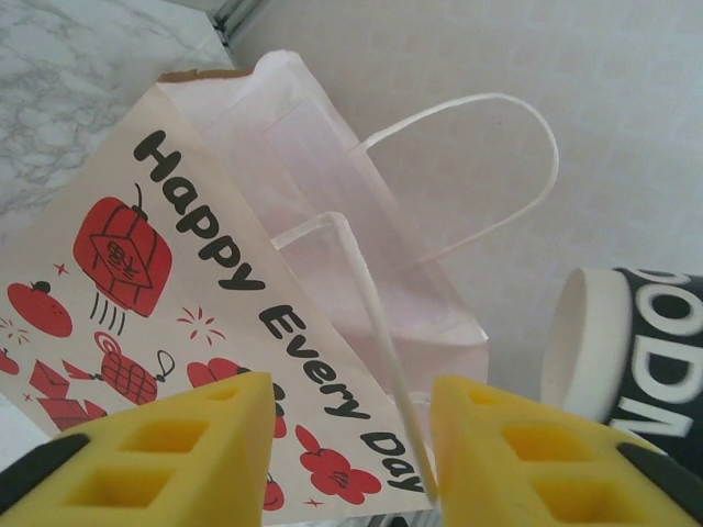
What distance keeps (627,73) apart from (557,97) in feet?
0.239

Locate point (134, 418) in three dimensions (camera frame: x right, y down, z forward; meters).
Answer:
(-0.035, 0.026, 0.070)

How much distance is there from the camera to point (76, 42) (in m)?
0.441

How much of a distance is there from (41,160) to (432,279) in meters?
0.346

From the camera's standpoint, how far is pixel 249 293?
16.5 centimetres

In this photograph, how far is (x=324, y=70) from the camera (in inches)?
25.69

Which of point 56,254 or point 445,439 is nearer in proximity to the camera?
point 445,439

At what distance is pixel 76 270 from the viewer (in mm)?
198

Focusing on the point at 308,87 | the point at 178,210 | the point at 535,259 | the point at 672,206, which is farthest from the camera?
the point at 535,259

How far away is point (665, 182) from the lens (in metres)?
0.487

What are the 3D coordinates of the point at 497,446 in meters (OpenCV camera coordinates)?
(0.022, 0.028, 0.064)

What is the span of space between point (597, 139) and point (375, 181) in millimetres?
391

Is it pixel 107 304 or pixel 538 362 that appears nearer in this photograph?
pixel 107 304

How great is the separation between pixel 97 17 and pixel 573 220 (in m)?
0.612

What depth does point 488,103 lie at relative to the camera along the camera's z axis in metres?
0.554

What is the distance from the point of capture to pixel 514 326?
2.009 feet

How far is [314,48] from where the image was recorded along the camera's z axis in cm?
65.0

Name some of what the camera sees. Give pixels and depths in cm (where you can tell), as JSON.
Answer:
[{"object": "white handle strand", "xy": [380, 329]}, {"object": "bag", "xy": [165, 253], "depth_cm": 17.0}, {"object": "cup", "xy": [632, 340]}]
